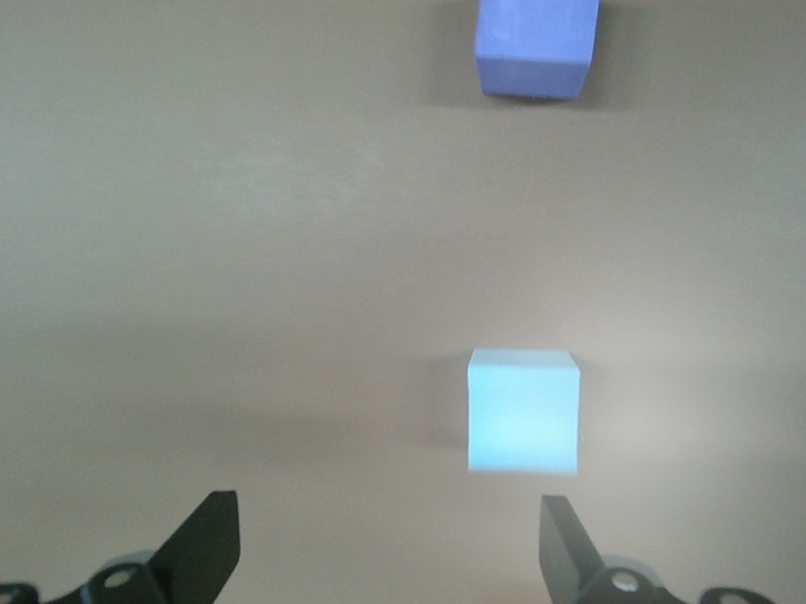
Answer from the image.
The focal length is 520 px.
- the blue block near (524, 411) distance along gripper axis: 0.120 m
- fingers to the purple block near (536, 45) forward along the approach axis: 0.117 m
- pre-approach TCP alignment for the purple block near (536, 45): right 0.067 m; up 0.186 m
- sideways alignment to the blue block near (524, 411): right 0.065 m
